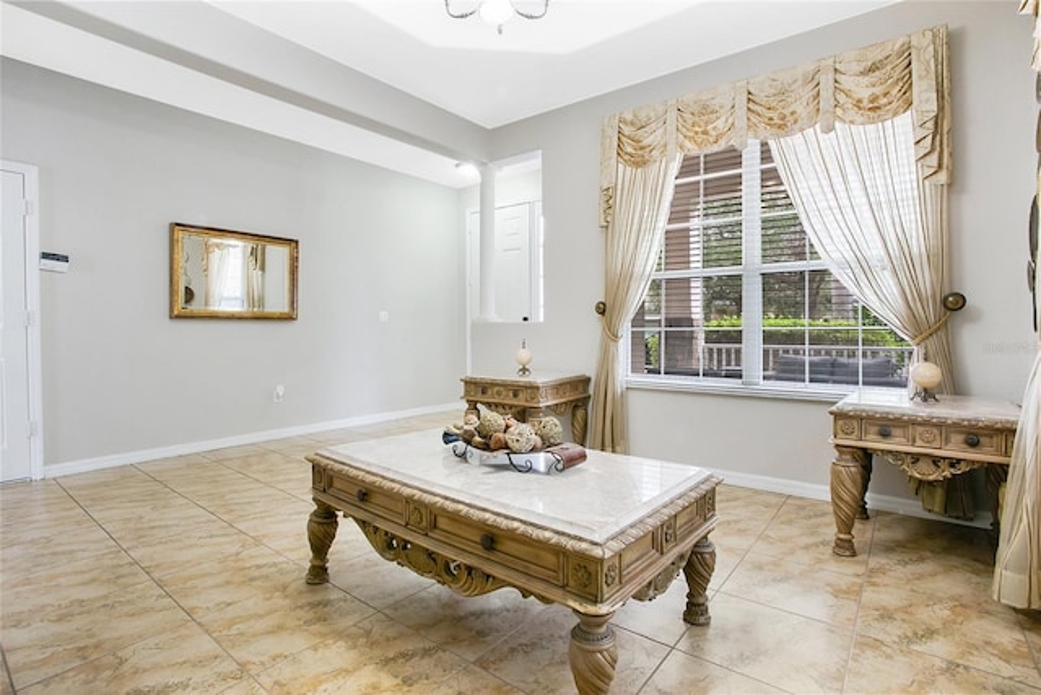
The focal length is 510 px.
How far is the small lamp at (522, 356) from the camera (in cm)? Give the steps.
Edge pixels: (523, 339), (523, 376)
True size ≈ 27.7 cm
Size in the image = 376 − 339 = 37 px
Depth = focal length × true size / size in the image = 510 × 27.7 / 37 = 381.8 cm
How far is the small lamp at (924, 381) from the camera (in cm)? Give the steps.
Edge pixels: (926, 360), (926, 402)
True size ≈ 20.2 cm
Size in the image = 402 − 360 = 42 px
Depth = focal length × true size / size in the image = 510 × 20.2 / 42 = 245.3 cm
